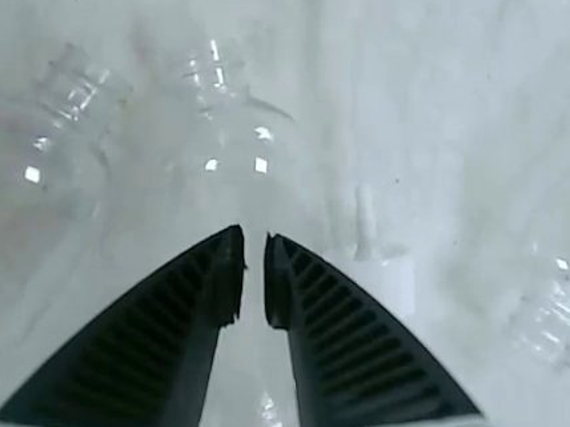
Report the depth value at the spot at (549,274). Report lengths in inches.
7.3 in

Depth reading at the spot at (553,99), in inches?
6.9 in

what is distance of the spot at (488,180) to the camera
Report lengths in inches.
6.9 in

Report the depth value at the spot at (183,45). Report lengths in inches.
6.3 in

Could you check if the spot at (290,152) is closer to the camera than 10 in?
Yes

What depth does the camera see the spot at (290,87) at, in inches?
6.4 in

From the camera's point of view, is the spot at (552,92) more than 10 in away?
No

